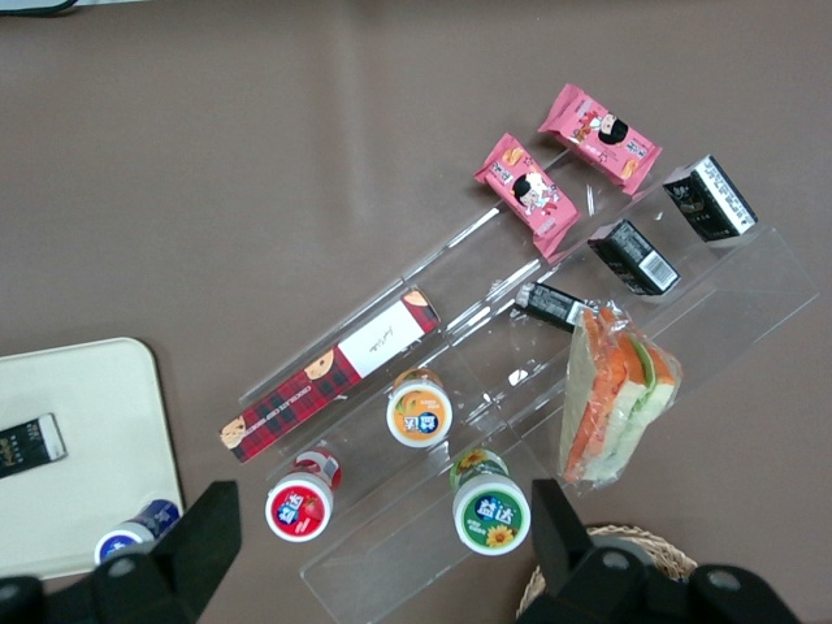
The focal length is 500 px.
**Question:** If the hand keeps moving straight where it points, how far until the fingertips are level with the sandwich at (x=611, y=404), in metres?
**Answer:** About 0.192 m along the axis.

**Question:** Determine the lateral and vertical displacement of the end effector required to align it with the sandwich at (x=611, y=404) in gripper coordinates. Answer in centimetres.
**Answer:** Shift 14.1 cm right and 3.6 cm down.

